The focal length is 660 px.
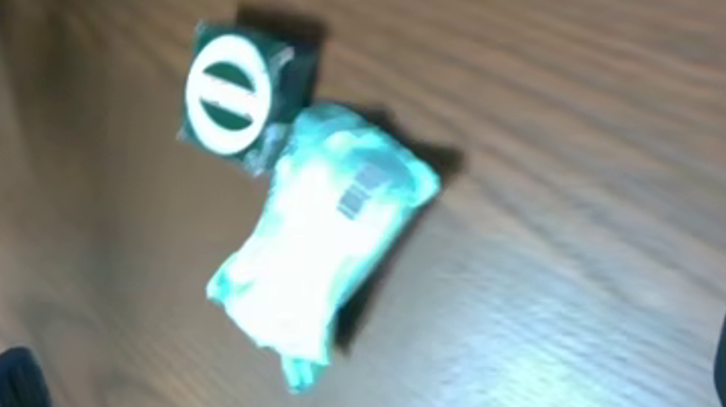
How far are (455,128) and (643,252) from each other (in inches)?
3.45

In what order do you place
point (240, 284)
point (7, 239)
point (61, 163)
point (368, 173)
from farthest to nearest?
point (7, 239), point (61, 163), point (240, 284), point (368, 173)

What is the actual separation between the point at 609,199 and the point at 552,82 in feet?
0.16

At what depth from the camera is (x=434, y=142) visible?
282mm

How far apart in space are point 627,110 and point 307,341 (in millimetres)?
165

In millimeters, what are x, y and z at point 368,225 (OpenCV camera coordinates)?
(2, 9, 276)

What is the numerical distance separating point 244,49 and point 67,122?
0.651 feet

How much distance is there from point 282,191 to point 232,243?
0.264ft

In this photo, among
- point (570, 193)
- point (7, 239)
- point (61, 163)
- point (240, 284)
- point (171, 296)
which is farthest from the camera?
point (7, 239)

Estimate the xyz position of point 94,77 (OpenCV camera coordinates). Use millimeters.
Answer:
(-174, -82, 420)

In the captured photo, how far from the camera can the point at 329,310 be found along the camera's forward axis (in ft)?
0.95

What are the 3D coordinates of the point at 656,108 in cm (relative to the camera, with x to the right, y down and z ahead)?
(10.3, -3.4, 23.0)

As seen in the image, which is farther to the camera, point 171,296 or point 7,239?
point 7,239

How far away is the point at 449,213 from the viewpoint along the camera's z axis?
0.28m

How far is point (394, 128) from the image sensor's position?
29.3cm

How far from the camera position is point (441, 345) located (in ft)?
0.96

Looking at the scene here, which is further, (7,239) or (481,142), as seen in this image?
(7,239)

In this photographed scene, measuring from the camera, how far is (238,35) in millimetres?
313

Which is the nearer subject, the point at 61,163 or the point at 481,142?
the point at 481,142

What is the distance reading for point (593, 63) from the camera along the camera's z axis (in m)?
0.24

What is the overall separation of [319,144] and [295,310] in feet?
0.24

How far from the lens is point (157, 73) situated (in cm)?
38.3

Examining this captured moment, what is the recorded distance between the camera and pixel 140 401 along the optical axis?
0.43 meters
